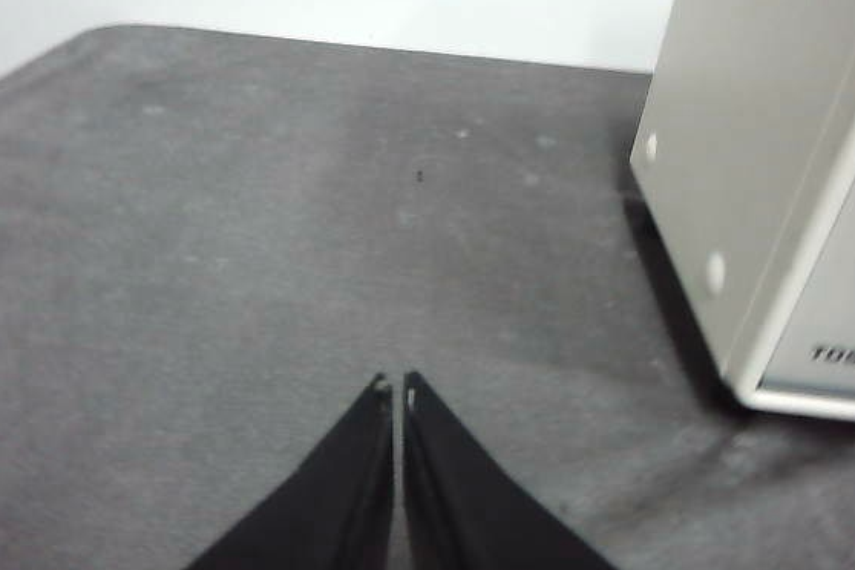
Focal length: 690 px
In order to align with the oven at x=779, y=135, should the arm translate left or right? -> right
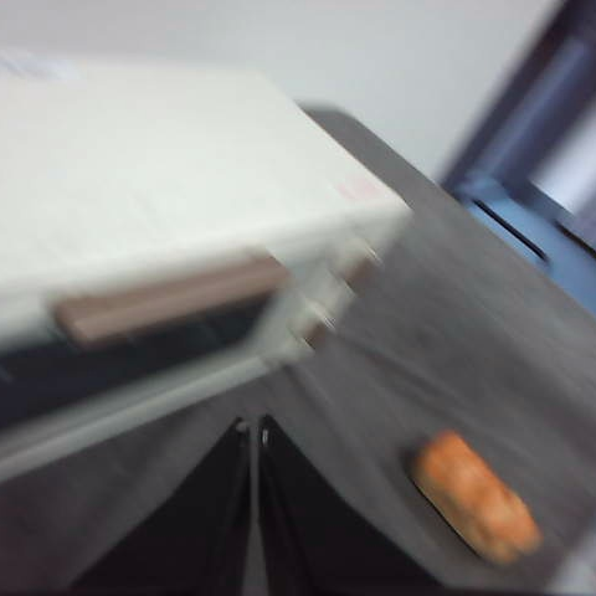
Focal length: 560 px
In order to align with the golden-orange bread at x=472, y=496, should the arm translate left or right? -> right
